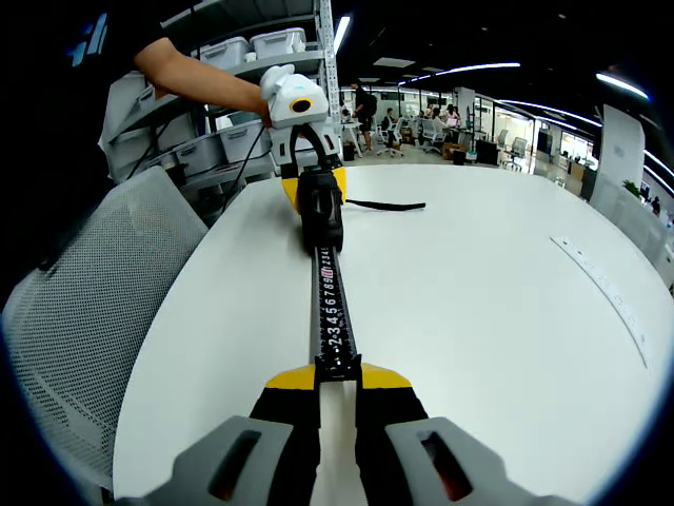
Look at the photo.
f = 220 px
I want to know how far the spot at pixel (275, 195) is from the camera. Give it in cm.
44.3 cm
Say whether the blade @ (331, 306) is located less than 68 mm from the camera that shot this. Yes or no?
no
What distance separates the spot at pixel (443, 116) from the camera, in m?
3.929 m
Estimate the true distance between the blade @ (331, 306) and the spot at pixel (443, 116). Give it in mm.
5566 mm
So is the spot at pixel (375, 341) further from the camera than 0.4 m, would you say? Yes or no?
no
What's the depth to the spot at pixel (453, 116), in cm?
381.4 cm
